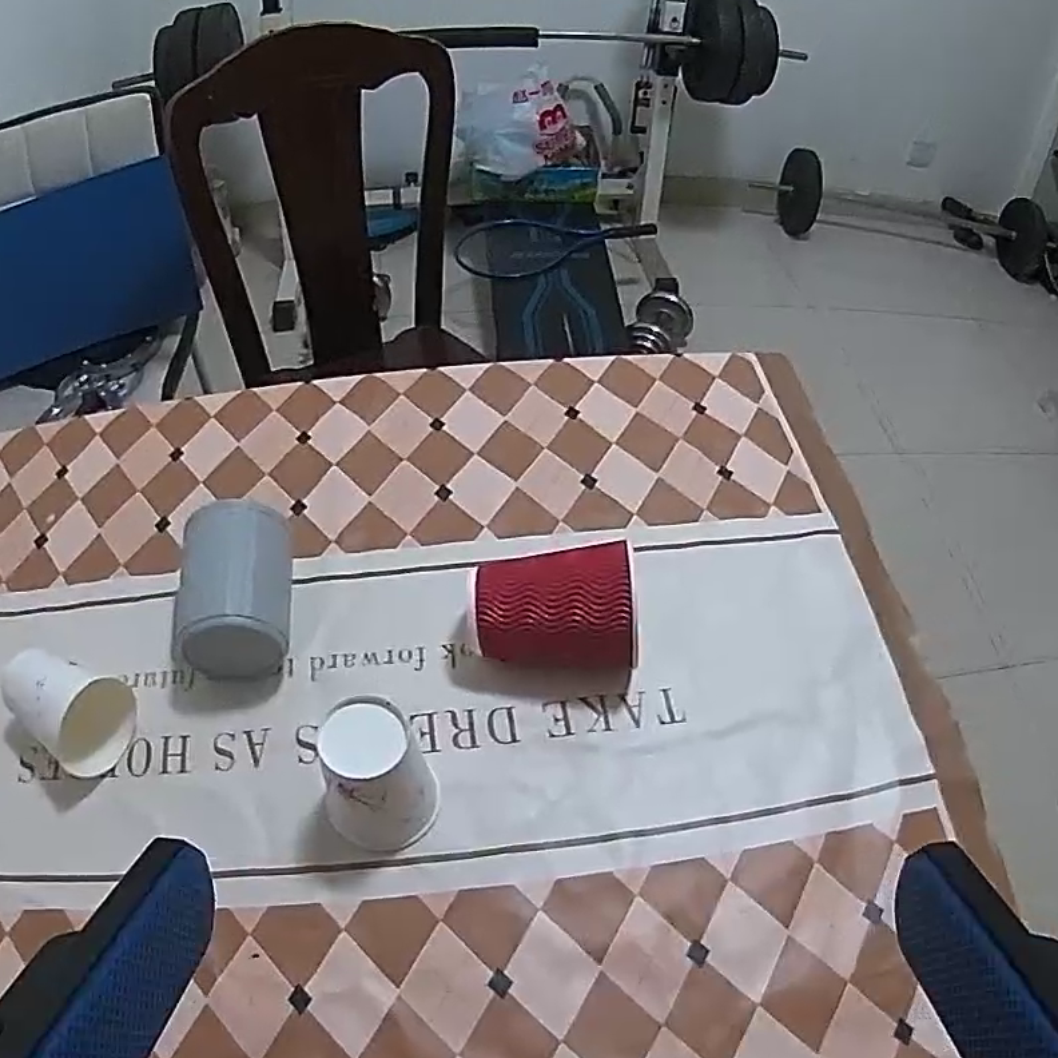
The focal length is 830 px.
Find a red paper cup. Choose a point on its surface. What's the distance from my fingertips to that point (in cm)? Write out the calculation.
Where the fingertips would meet: at (559, 838), depth ≈ 12.9 cm
Red paper cup: at (547, 612), depth ≈ 52.6 cm
Forward = object depth − fingertip depth = 52.6 − 12.9 = 39.7 cm
Right of the fingertips ≈ -0.5 cm
Down from the fingertips ≈ -3.6 cm
Distance = √(forward² + right² + down²) = √(39.7² + (-0.5)² + (-3.6)²) = 39.9 cm
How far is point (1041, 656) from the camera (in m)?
1.46
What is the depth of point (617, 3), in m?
1.84
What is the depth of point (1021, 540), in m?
1.64
